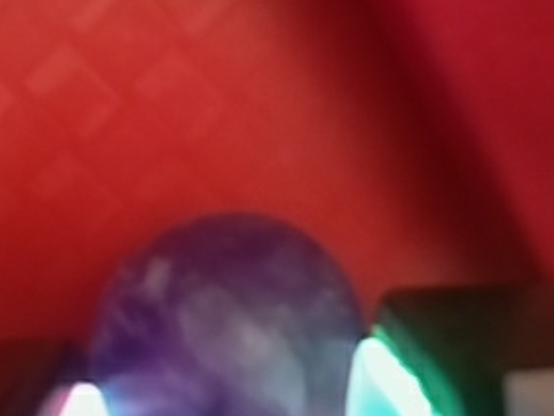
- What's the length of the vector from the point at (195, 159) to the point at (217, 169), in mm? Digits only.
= 3
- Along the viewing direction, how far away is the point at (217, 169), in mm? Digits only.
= 79
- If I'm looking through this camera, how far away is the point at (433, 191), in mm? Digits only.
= 81
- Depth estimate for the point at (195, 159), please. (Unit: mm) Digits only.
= 78
